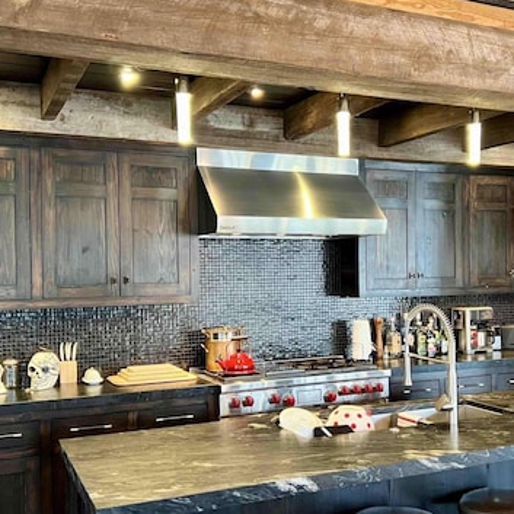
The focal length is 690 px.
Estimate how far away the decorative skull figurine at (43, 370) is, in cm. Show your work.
Edge pixels: (42, 349), (42, 390)
Real size ~ 25.2 cm
Size in pixels = 390 - 349 = 41 px
Distance = focal length * real size / size in pixels = 690 * 25.2 / 41 = 424.1 cm
